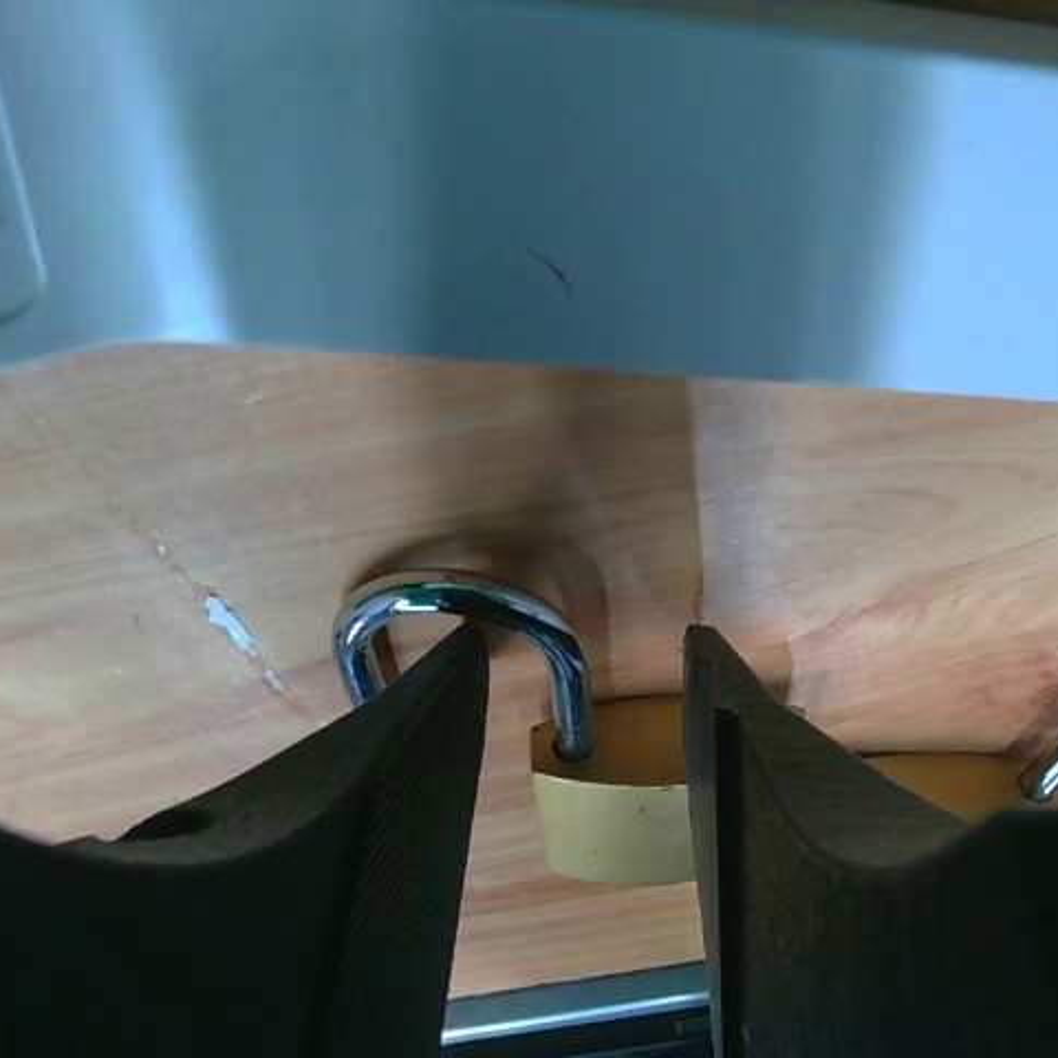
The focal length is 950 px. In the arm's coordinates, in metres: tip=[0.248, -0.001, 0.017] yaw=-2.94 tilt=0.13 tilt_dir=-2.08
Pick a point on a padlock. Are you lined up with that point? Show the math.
Padlock: pixel (609, 748)
Spot straight below the gripper: (586, 647)
Error right in the image ~ 0.003 m
Error up in the image ~ -0.022 m
Image right, in the arm's axes = (cos(yaw), sin(yaw)) = (cos(-2.94), sin(-2.94)) = (-0.980, -0.200)
Image up, in the arm's axes = (-sin(yaw), cos(yaw)) = (0.200, -0.980)
Move = error right * image right + error up * image up = 0.003 * (-0.980, -0.200) + (-0.022) * (0.200, -0.980) = (-0.007, 0.021) m
Target = tip + move = (0.248, -0.001) + (-0.007, 0.021) = (0.241, 0.020) m
Distance to move = sqrt((-0.007)**2 + 0.021**2) = 0.022 m
Lined up (within 0.02 m)? 0.022 >= 0.02, so no
